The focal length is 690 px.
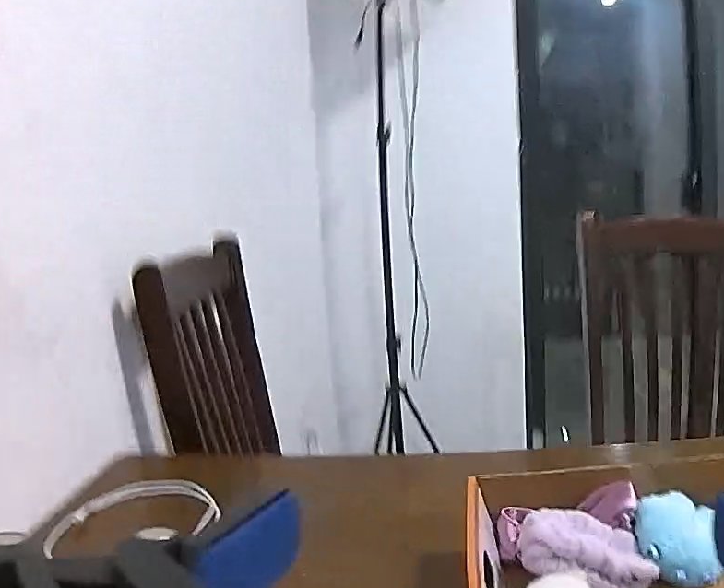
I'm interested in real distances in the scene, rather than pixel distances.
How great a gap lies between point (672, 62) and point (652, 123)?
8.53 inches

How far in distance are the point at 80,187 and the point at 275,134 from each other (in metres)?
0.891

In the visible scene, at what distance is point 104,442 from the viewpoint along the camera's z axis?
0.825m

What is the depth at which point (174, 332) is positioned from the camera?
877mm

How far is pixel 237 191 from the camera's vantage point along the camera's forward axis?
1.381 metres

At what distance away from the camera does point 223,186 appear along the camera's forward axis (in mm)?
1301

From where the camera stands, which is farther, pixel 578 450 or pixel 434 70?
pixel 434 70

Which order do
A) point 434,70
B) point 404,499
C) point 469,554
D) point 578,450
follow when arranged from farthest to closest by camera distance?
point 434,70, point 578,450, point 404,499, point 469,554

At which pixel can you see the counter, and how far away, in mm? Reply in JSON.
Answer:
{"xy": [374, 541], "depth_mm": 586}

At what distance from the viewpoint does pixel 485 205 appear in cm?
198.8

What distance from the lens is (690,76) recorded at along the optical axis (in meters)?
1.931

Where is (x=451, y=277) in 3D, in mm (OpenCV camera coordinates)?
(264, -48, 2032)

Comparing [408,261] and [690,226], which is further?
[408,261]

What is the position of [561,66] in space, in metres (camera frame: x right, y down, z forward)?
(0.596, -0.718, 2.008)

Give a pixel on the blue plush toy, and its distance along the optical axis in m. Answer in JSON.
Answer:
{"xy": [679, 536], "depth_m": 0.447}

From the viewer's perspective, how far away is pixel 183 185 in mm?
1117

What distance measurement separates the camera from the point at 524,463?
0.715 meters

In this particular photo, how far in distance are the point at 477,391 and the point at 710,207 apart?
93.5cm

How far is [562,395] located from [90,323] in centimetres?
172.7
